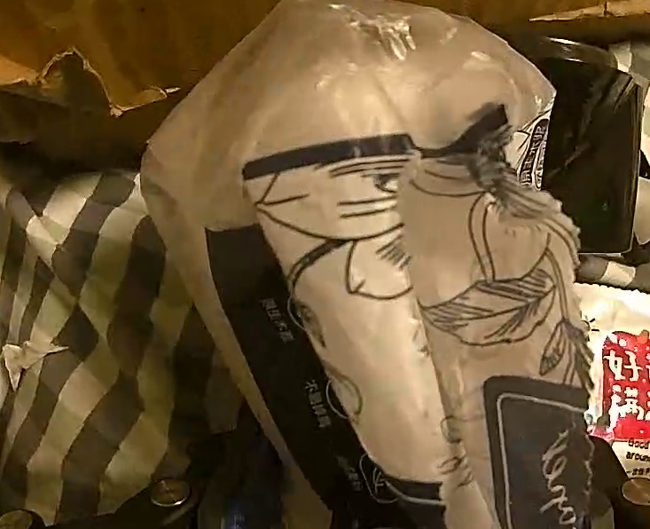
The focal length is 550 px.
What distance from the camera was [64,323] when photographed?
11.9 cm

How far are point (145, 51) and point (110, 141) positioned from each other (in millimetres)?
37

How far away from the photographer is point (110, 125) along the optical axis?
0.113 metres

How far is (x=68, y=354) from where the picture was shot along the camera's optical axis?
0.116 metres

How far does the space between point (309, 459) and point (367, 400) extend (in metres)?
0.025

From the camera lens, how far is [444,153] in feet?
0.212

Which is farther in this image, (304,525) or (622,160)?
(622,160)

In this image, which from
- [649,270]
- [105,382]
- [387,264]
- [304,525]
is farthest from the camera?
[649,270]

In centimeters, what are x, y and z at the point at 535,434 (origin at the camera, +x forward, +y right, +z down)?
(6.5, 2.7, 2.3)

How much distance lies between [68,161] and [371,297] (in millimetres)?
106

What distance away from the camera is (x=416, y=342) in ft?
0.201

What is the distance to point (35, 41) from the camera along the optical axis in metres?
0.080

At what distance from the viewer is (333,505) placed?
0.270 ft

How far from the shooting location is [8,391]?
0.120 metres

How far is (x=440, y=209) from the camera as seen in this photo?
63 mm

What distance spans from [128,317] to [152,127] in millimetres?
44

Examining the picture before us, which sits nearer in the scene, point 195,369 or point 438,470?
point 438,470

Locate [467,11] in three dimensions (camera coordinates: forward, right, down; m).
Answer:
(0.111, 0.031, -0.057)

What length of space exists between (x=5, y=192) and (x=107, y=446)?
0.215ft

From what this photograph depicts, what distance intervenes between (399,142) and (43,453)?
10.8 cm

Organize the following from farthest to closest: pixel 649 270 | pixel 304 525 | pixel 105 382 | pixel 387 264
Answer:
1. pixel 649 270
2. pixel 105 382
3. pixel 304 525
4. pixel 387 264

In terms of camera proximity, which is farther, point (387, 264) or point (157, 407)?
point (157, 407)

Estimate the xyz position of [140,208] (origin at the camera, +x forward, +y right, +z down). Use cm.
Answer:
(13.6, -4.8, -1.4)
